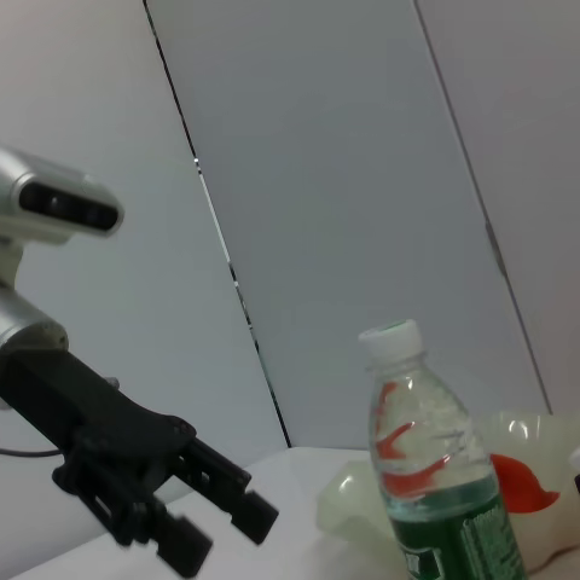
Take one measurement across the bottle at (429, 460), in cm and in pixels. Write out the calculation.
Physical span ≈ 5.4 cm
Endpoints: (377, 476), (480, 445)
Span in pixels = √((480 − 377)² + (476 − 445)²) = 108 px
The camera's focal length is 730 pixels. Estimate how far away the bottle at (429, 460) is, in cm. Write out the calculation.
Distance from the camera = focal length × physical span / span in pixels = 730 × 5.4 / 108 = 36.5 cm
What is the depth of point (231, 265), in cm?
96.5
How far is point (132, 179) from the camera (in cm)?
93.0
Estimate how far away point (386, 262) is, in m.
0.730
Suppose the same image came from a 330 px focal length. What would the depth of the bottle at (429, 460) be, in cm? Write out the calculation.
Distance from the camera = focal length × physical span / span in pixels = 330 × 5.4 / 108 = 16.5 cm
